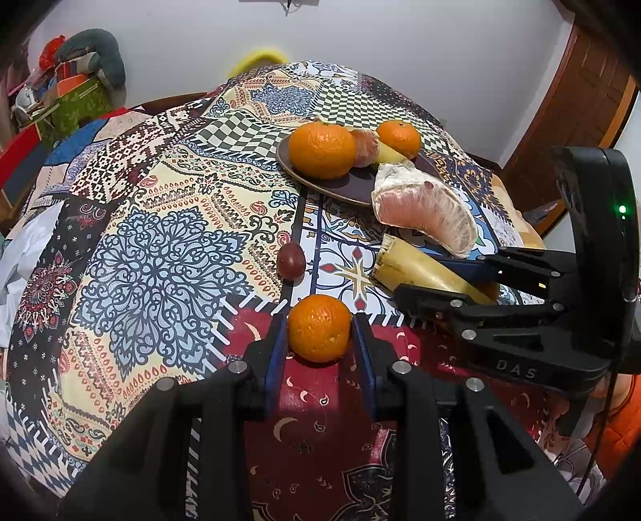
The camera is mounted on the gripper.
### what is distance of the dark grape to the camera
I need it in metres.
0.155 meters

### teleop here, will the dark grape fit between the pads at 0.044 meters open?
Yes

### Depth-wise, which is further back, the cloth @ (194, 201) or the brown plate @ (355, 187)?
The brown plate

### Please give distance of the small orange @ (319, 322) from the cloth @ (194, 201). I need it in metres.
0.151 meters

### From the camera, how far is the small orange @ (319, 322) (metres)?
0.112 meters

